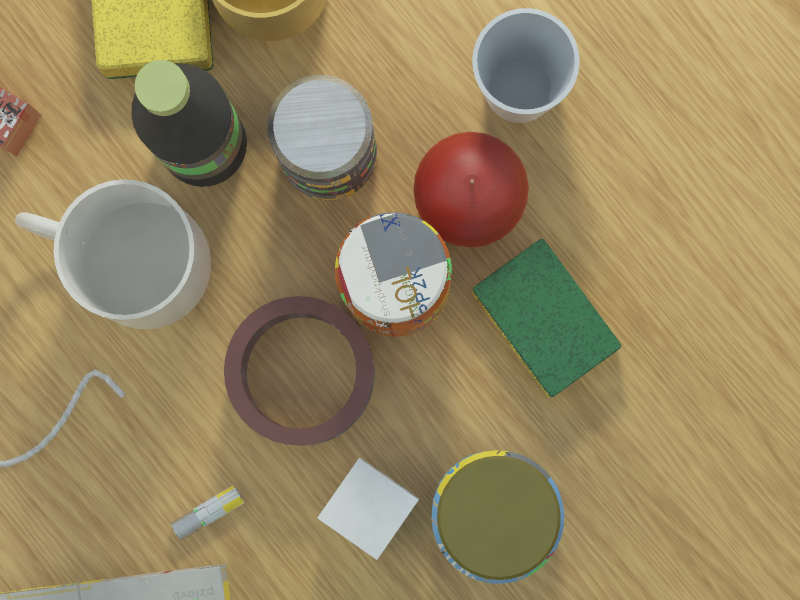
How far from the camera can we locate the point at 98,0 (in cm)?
144.6

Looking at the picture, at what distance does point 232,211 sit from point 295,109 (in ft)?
0.46

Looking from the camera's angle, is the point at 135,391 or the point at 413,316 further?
the point at 135,391

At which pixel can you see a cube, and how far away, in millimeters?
[368,508], 1412 millimeters

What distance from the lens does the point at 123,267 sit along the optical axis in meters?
1.47

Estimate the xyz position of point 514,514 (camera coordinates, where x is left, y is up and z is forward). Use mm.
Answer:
(-70, -131, 1324)

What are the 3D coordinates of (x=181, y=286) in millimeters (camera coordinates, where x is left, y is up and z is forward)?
(138, 9, 1367)

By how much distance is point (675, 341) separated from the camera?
146.4cm

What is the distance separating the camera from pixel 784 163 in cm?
147.2

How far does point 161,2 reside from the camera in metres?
1.45

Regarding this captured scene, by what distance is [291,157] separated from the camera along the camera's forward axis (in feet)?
4.44

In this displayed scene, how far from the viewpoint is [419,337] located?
1467mm

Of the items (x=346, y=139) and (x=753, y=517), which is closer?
(x=346, y=139)

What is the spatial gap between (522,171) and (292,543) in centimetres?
29.4

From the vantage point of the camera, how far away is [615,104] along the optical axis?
4.844ft

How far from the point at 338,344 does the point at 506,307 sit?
120 millimetres

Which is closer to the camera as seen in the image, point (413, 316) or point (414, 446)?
point (413, 316)

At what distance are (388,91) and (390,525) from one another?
29.8cm
